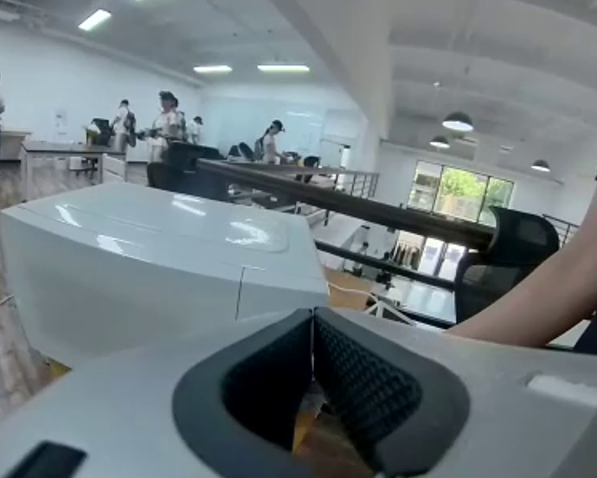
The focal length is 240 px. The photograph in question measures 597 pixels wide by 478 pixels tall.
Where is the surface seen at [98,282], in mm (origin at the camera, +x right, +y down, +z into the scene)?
(-231, 60, 245)

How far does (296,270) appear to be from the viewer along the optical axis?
0.964ft

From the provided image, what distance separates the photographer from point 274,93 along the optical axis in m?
4.851

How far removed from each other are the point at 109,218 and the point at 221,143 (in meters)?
5.826

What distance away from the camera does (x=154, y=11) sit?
305.7cm

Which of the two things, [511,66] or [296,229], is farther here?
[511,66]

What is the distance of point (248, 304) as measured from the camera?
25.9 cm

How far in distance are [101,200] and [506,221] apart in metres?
0.967

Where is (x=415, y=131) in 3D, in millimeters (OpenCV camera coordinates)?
(2758, -2436, 4891)

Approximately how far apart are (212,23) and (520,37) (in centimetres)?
556.4

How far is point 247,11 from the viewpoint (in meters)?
2.999

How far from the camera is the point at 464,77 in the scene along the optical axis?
3405 mm

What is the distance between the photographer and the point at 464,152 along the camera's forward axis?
466.4 centimetres

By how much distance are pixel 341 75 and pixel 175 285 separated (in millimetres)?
2933

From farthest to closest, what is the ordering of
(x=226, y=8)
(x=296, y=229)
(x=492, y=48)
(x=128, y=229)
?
(x=226, y=8)
(x=492, y=48)
(x=296, y=229)
(x=128, y=229)

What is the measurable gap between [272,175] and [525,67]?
4.724 m

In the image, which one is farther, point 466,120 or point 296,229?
point 466,120

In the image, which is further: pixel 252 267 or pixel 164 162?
pixel 164 162

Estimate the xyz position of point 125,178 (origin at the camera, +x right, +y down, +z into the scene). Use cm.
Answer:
(-137.5, -42.2, 165.9)

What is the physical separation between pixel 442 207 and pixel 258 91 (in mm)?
5124

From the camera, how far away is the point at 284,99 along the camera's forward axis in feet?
15.863

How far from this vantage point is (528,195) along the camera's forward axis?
13.940 feet

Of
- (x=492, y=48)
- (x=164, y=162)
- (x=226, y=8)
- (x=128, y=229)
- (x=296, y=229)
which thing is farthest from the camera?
(x=226, y=8)
